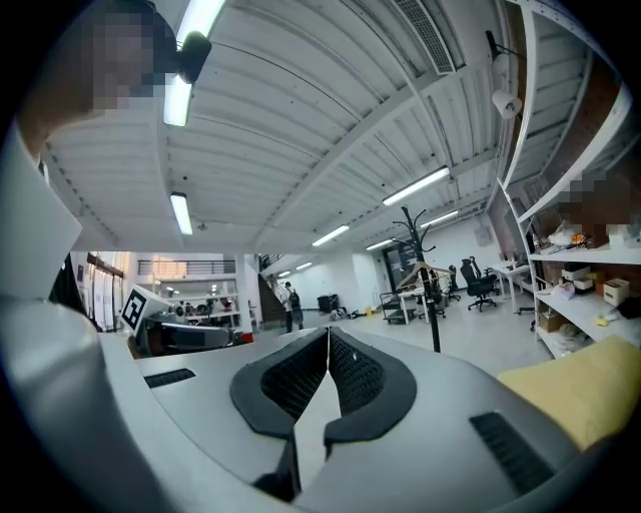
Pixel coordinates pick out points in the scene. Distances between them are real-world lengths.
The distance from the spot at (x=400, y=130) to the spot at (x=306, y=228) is 309 centimeters.
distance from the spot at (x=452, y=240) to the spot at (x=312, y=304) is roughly 585 centimeters
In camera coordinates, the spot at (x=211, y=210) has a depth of 242 centimeters.
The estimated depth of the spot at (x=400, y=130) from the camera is 148 centimeters.
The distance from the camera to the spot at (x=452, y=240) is 453 centimeters.
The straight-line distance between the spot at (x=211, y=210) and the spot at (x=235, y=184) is 94 centimeters.
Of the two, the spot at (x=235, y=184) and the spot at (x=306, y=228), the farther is the spot at (x=306, y=228).
